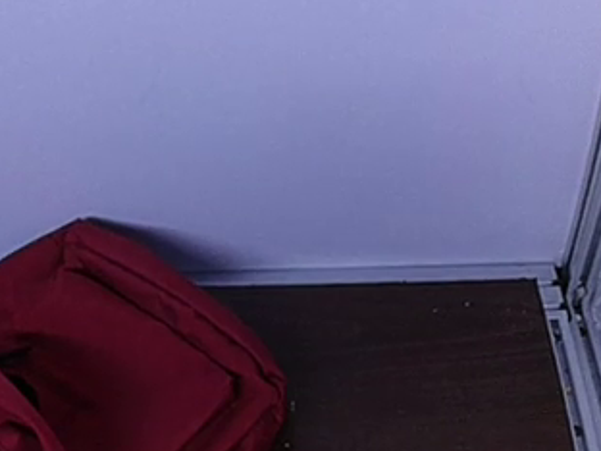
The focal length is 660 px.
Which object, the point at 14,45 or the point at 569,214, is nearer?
the point at 14,45

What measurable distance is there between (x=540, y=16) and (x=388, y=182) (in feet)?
0.629

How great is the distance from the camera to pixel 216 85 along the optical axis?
50.9 centimetres

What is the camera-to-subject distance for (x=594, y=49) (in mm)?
460

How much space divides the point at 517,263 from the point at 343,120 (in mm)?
226

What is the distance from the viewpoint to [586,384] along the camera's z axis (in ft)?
1.628

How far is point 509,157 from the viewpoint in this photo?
53.3 cm

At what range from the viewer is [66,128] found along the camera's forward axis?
1.777 feet

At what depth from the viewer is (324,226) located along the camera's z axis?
1.947 feet

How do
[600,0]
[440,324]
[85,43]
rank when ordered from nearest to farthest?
1. [600,0]
2. [85,43]
3. [440,324]

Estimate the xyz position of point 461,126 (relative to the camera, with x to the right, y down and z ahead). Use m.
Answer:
(0.130, -0.082, 0.518)

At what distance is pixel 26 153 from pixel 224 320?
0.819ft

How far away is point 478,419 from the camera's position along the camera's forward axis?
478 millimetres

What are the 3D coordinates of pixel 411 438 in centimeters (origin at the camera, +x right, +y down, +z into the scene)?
(8.3, 16.0, 47.1)

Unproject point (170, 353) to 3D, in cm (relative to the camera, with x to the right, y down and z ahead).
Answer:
(-9.8, 9.5, 47.9)

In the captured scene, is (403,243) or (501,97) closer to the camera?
(501,97)

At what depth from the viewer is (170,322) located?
50.7cm

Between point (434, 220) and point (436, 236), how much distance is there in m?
0.019

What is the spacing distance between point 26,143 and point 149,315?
19.5cm

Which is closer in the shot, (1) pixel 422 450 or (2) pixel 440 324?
(1) pixel 422 450

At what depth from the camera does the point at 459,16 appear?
45.8 cm

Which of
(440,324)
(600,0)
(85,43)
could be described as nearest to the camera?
(600,0)

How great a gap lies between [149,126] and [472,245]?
0.311 metres
